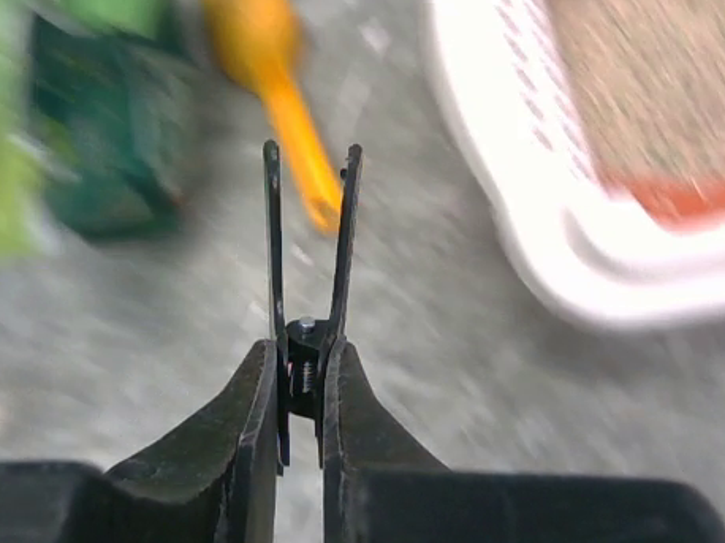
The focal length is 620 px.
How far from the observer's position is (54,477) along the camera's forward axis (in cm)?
3.3

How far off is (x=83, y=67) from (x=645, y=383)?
37.2cm

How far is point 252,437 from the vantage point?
0.09 m

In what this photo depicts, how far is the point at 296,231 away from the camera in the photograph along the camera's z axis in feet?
1.31

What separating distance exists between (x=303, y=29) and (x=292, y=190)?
0.12 m

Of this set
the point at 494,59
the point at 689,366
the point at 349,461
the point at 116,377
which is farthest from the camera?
the point at 689,366

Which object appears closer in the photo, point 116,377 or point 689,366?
point 116,377

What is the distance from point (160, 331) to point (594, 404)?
27.3 centimetres

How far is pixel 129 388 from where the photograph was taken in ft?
1.23

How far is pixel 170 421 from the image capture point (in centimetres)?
37.3

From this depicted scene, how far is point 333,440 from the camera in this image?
8.8 cm

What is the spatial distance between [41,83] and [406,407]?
267 mm

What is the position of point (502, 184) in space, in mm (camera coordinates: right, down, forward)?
(66, -41, 299)

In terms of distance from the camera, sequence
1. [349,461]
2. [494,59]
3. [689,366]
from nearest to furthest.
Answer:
[349,461] → [494,59] → [689,366]

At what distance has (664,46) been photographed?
413 millimetres

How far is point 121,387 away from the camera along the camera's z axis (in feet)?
1.23

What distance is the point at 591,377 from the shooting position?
1.296 feet

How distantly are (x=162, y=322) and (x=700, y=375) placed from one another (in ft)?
1.11

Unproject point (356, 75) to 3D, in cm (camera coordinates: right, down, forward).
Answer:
(-0.4, -13.3, 42.5)

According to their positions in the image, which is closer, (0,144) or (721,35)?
(0,144)

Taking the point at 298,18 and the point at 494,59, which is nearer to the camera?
the point at 494,59

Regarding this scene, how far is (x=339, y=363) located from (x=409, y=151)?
30.9 cm

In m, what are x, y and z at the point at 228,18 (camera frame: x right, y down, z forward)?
(-0.085, -0.161, 0.391)
